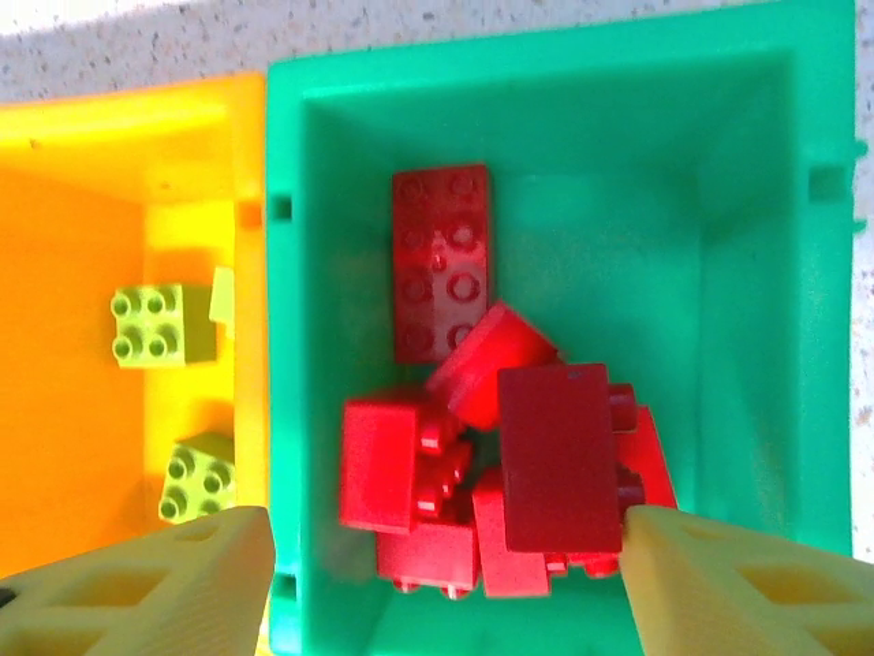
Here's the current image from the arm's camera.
> Distance from the jaw tips to the orange bin @ [68, 438] along the approach axis?
A) 15.2 cm
B) 8.9 cm
B) 8.9 cm
> For alignment with the orange bin @ [68, 438], what lateral step should the arm take?
A) 13.8 cm right
B) 13.8 cm left
B) 13.8 cm left
